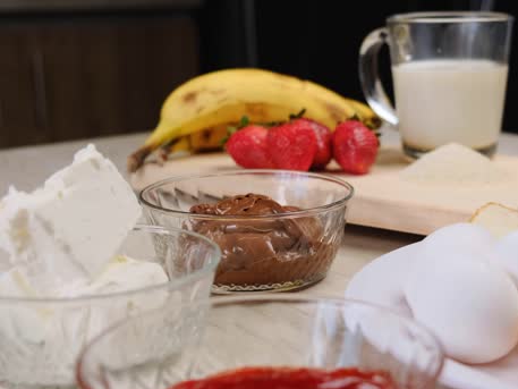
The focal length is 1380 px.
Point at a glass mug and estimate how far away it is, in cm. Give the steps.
Position in the image: (441, 77)
Edges: (359, 58), (504, 93)
Size in the image = sqrt((504 - 359)^2 + (93 - 58)^2) = 149 px
Real size: about 10.4 cm
Distance = focal length * real size / size in the image = 1380 * 10.4 / 149 = 96.3 cm
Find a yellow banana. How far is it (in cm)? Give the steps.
Position in the image: (237, 100)
Edges: (128, 159), (364, 104)
Size in the image = sqrt((364 - 128)^2 + (159 - 104)^2) = 242 px
Real size: about 17.4 cm
Distance = focal length * real size / size in the image = 1380 * 17.4 / 242 = 99.2 cm
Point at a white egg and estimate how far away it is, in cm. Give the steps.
Position in the image: (466, 303)
Edges: (418, 253), (511, 348)
Size in the image = sqrt((511 - 418)^2 + (348 - 253)^2) = 133 px
Real size: about 5.7 cm
Distance = focal length * real size / size in the image = 1380 * 5.7 / 133 = 59.1 cm
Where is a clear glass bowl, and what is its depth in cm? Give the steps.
Position in the image: (259, 236)
Edges: (141, 202), (340, 238)
Size in the image = sqrt((340 - 141)^2 + (238 - 202)^2) = 202 px
Real size: about 10.2 cm
Distance = focal length * real size / size in the image = 1380 * 10.2 / 202 = 69.7 cm
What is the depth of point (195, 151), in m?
1.009
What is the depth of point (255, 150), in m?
0.895
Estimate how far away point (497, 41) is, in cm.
96.6
